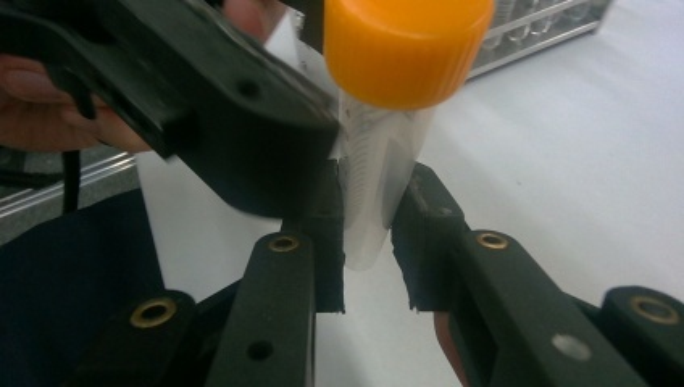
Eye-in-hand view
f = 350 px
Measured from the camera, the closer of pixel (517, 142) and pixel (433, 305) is pixel (433, 305).
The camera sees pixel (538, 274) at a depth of 0.061 m.
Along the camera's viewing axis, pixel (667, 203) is 0.199 m out.
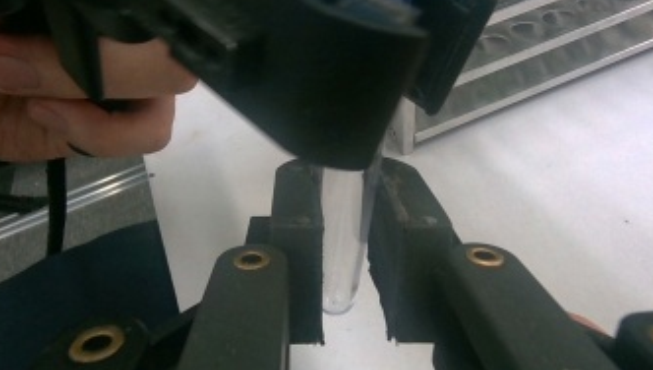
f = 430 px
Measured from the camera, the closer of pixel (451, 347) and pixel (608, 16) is pixel (451, 347).
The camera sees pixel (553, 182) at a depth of 0.228 m.
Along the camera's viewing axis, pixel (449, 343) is 0.077 m out.
